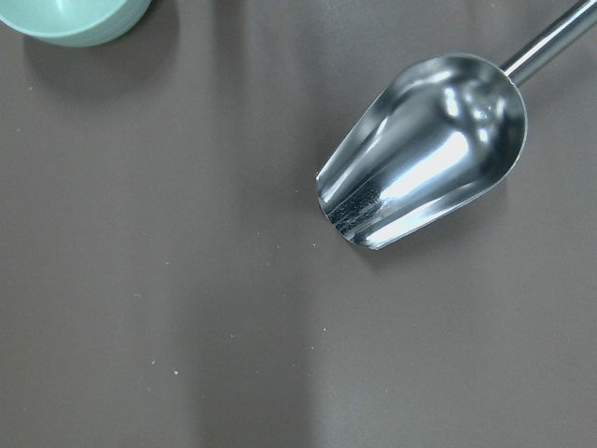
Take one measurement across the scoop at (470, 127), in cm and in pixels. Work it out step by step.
Physical size ≈ 9.4 cm
Endpoints: (434, 58), (499, 181)
Apparent size = √((499 − 434)² + (181 − 58)²) = 139 px
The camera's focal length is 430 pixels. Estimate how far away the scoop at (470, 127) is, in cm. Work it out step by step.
Depth = focal length × physical size / apparent size = 430 × 9.4 / 139 = 29.1 cm
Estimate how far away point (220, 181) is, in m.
0.338
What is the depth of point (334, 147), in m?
0.333
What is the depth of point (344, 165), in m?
0.311
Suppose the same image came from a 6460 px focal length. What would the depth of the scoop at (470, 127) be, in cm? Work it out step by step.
Depth = focal length × physical size / apparent size = 6460 × 9.4 / 139 = 436.9 cm
